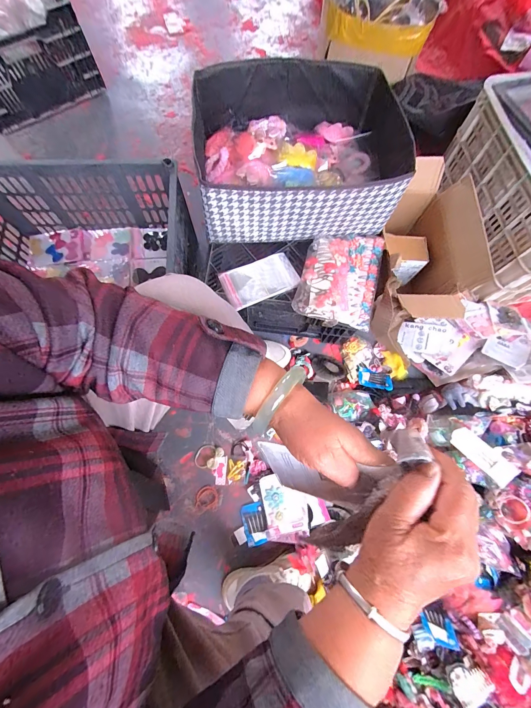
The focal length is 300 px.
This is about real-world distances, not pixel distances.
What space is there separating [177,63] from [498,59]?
3.760 ft

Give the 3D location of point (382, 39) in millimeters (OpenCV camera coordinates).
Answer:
(338, -907, 862)

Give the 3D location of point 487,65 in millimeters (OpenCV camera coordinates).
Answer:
(795, -1038, 1073)

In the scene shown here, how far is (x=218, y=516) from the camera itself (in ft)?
2.32

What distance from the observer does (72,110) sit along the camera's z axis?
3.622 ft

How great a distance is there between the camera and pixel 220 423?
77.5cm

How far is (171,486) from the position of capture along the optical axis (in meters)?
0.73

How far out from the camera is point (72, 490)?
211 mm

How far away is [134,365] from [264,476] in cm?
55.4

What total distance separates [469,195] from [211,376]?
2.547 feet

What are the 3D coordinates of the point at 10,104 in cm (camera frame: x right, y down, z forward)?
(-88.6, -86.7, 104.0)

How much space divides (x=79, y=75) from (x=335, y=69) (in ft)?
3.32

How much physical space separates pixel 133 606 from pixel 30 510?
100 millimetres

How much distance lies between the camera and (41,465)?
0.633 ft

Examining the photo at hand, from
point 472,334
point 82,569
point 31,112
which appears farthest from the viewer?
point 31,112

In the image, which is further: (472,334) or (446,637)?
(472,334)

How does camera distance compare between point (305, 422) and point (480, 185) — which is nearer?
point (305, 422)

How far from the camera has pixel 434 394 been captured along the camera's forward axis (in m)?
0.78

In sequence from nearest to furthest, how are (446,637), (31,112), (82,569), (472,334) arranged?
(82,569) < (446,637) < (472,334) < (31,112)

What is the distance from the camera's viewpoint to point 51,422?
0.23 m

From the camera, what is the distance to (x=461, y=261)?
70.7cm

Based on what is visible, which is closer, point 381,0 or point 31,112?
point 381,0

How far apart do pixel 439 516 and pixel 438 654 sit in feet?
2.23
